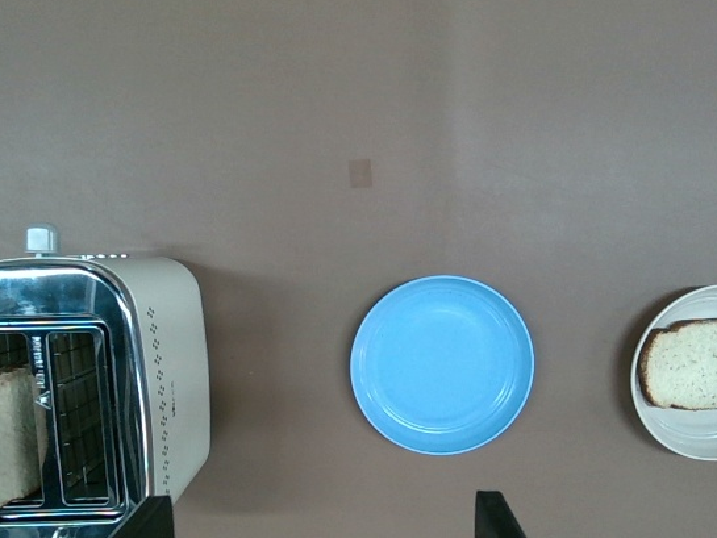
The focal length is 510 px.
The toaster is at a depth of 38 cm.
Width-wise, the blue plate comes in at 20 cm.
